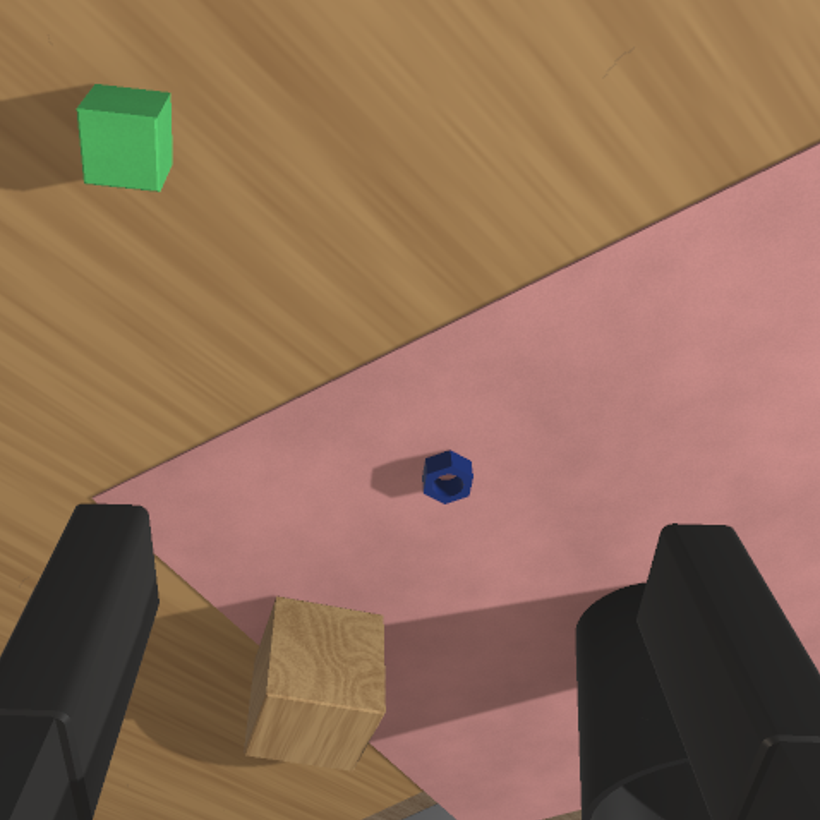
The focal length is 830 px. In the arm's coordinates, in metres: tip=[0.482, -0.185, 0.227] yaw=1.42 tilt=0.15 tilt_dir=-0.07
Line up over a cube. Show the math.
Cube: at (126, 138)
Where the gripper would land: (383, 157)
Gap right in the image ~ -0.062 m
Gap up in the image ~ 0.011 m
Image right, in the arm's axes = (cos(yaw), sin(yaw)) = (cos(1.42), sin(1.42)) = (0.150, 0.989)
Image up, in the arm's axes = (-sin(yaw), cos(yaw)) = (-0.989, 0.150)
Move = gap right * image right + gap up * image up = -0.062 * (0.150, 0.989) + 0.011 * (-0.989, 0.150) = (-0.020, -0.060) m
New position = tip + move = (0.482, -0.185) + (-0.020, -0.060) = (0.462, -0.245) m
Length of the move = sqrt((-0.020)**2 + (-0.060)**2) = 0.063 m
Lined up to begin with (within 0.02 m)? 0.063 >= 0.02, so no
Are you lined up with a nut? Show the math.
Nut: at (450, 486)
Where the gripper would land: (383, 157)
Gap right in the image ~ 0.030 m
Gap up in the image ~ -0.116 m
Image right, in the arm's axes = (cos(yaw), sin(yaw)) = (cos(1.42), sin(1.42)) = (0.150, 0.989)
Image up, in the arm's axes = (-sin(yaw), cos(yaw)) = (-0.989, 0.150)
Move = gap right * image right + gap up * image up = 0.030 * (0.150, 0.989) + (-0.116) * (-0.989, 0.150) = (0.119, 0.012) m
New position = tip + move = (0.482, -0.185) + (0.119, 0.012) = (0.601, -0.173) m
Length of the move = sqrt(0.119**2 + 0.012**2) = 0.120 m
Lined up (within 0.02 m)? 0.120 >= 0.02, so no
